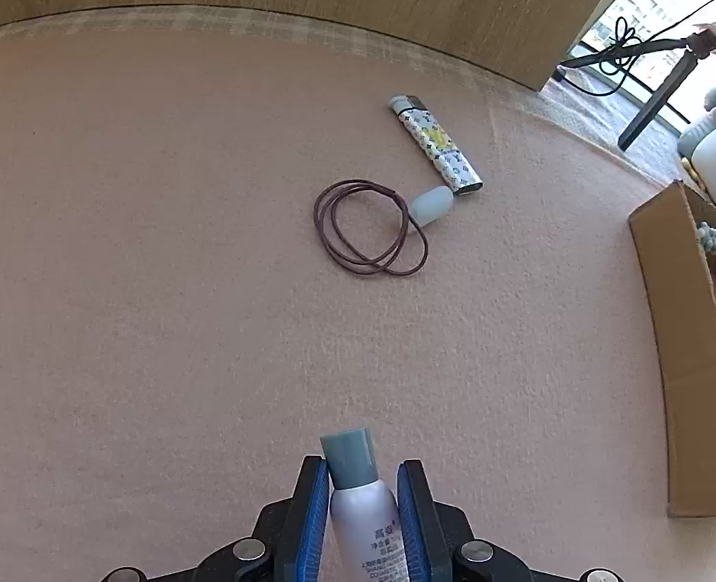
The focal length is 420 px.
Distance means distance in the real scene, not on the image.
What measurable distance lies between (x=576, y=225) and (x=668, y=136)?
15.94 inches

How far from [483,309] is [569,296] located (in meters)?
0.073

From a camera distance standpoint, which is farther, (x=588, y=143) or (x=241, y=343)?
(x=588, y=143)

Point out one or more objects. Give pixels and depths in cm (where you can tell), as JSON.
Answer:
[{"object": "pale cap", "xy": [433, 204], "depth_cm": 22.5}, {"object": "coiled purple cord", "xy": [369, 228]}, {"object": "patterned lighter", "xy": [439, 145], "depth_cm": 25.2}, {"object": "small lilac spray bottle", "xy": [369, 549], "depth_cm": 9.6}, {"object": "open cardboard box", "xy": [691, 371], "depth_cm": 22.0}]

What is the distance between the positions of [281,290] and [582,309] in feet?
0.615

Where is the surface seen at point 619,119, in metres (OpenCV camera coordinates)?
(0.314, -0.224, 0.406)

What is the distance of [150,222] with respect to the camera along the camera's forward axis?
0.615 feet

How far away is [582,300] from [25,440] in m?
0.320

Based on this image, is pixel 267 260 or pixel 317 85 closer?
pixel 267 260

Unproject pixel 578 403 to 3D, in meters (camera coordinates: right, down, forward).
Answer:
(0.129, 0.062, 0.212)

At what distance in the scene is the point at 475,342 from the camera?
208 millimetres

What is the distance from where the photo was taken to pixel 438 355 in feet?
0.652

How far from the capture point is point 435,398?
0.188m

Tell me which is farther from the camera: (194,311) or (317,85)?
(317,85)

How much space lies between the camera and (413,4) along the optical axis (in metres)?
0.280

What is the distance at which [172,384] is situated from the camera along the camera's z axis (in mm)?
159

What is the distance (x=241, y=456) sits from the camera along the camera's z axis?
0.508 feet

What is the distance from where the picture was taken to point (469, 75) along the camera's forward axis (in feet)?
1.063
